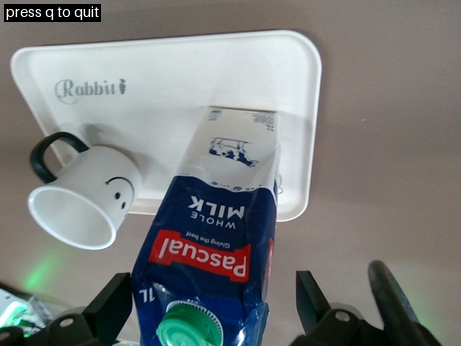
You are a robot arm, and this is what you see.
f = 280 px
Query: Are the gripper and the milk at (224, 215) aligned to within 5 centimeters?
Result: yes
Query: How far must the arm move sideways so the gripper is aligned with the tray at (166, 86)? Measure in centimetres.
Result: left by 5.4 centimeters
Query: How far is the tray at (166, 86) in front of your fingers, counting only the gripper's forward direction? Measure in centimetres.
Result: 12.9 centimeters
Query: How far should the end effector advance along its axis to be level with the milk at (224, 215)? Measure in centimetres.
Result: 1.2 centimeters
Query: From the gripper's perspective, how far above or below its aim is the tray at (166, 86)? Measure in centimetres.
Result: up by 13.2 centimeters
